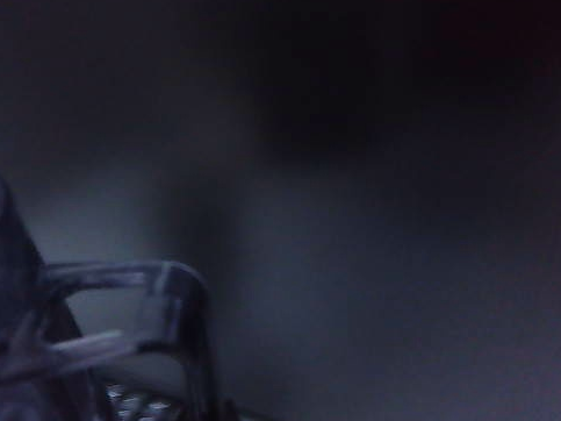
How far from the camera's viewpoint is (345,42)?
15.6cm

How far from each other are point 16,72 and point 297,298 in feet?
0.477

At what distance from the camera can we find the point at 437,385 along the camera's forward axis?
21.7 centimetres

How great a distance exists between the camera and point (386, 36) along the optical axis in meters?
0.151

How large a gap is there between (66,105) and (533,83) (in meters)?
0.165

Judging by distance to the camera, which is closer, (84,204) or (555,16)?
(555,16)

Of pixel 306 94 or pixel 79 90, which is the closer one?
pixel 306 94

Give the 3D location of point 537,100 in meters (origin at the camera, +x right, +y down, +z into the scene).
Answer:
(0.069, -0.029, 0.145)

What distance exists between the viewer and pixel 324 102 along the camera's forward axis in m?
0.168

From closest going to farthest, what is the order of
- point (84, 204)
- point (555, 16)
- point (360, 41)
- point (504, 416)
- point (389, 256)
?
point (555, 16), point (360, 41), point (389, 256), point (504, 416), point (84, 204)

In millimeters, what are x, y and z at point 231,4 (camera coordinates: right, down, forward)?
(-15, -63, 161)

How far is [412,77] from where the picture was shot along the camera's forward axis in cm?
15.4

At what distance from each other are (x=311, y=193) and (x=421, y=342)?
74 mm

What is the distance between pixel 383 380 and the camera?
0.227 m

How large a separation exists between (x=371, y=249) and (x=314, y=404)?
0.334 ft

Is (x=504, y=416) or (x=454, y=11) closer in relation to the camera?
(x=454, y=11)

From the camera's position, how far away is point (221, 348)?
0.258 meters

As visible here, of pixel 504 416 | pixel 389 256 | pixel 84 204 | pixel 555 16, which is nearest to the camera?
pixel 555 16

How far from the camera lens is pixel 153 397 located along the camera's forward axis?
0.303m

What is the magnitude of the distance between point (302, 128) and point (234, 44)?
35mm

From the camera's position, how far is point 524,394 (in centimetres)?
20.4

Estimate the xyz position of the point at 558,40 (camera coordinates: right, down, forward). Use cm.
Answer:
(7.0, -4.3, 13.6)

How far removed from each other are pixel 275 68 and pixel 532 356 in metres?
0.135
